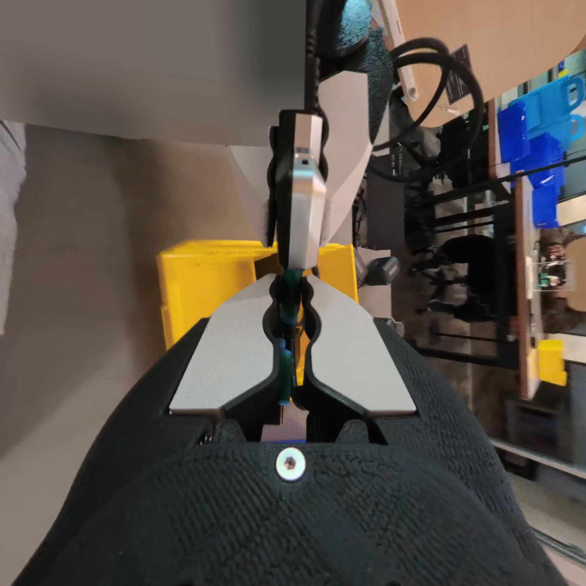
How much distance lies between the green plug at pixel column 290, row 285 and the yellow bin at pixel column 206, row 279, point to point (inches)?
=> around 10.9in
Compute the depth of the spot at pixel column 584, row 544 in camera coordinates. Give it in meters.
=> around 2.743m
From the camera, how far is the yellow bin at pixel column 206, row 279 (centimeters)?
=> around 36.6cm
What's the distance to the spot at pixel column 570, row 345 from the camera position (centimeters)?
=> around 189.2cm
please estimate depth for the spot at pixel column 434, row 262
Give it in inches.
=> around 94.3in
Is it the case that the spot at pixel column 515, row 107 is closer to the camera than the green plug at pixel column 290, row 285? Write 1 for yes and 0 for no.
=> 0
